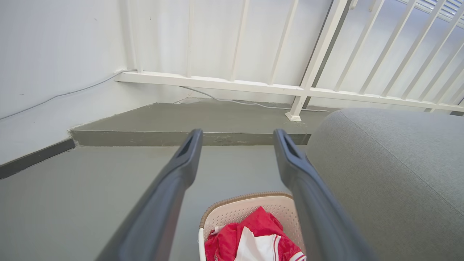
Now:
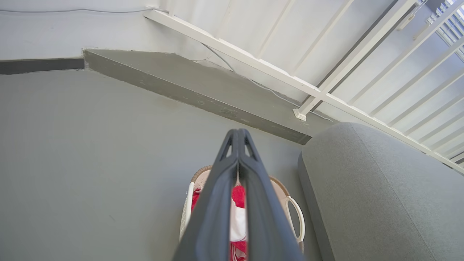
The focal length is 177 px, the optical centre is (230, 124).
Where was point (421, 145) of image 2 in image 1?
[423, 102]
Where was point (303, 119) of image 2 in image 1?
[298, 120]
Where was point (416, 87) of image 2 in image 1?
[392, 51]
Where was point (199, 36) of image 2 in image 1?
[172, 80]
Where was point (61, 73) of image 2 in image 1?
[56, 158]
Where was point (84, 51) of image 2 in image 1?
[70, 132]
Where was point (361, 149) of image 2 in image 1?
[359, 133]
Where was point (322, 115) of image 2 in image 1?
[316, 108]
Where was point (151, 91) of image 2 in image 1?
[144, 145]
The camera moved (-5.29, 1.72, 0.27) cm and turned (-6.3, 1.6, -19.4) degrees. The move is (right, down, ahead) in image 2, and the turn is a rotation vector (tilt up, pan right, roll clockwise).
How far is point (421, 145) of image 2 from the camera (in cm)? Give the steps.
Match in image 1: (423, 102)
Lens distortion: too large to triangulate
Depth ≈ 107.9 cm
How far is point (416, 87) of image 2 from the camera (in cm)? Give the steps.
Match in image 1: (392, 51)
Lens distortion: too large to triangulate
Depth ≈ 87.1 cm
